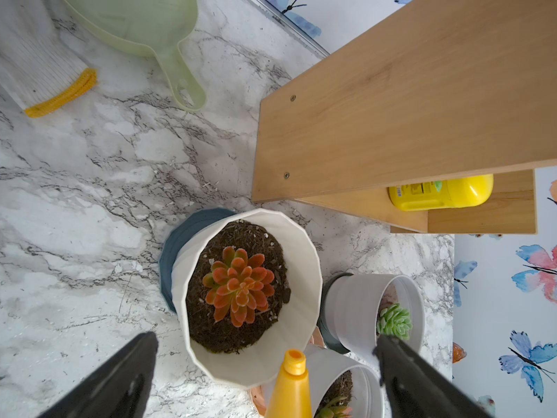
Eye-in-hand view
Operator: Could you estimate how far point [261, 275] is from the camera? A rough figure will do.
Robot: Looks like 0.22 m.
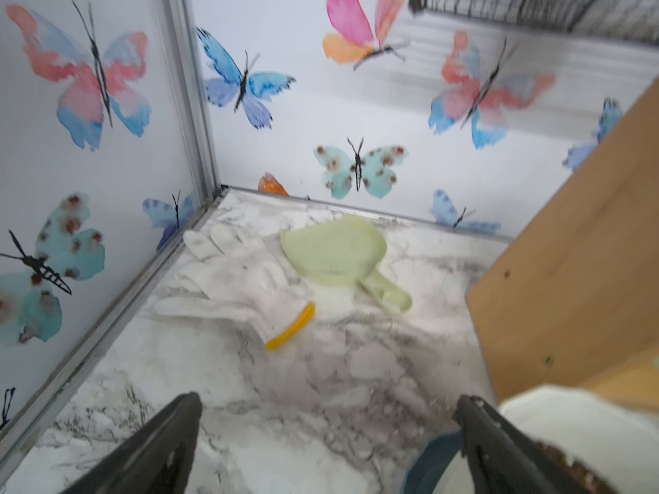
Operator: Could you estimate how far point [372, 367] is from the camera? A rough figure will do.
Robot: Looks like 0.29 m.
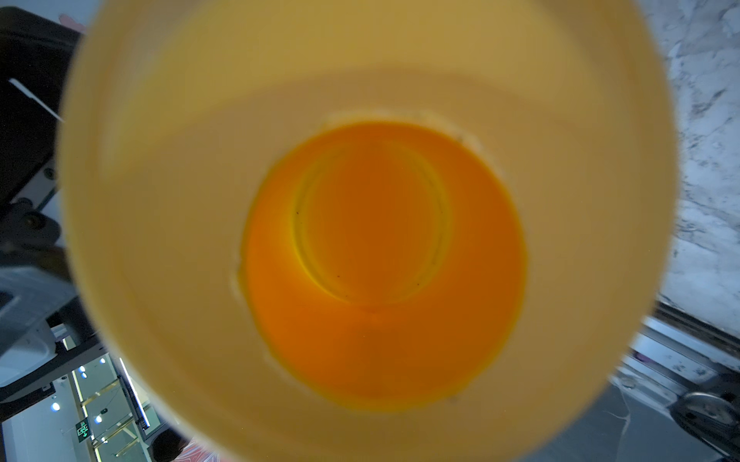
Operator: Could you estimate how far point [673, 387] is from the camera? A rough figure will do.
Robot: Looks like 0.24 m.
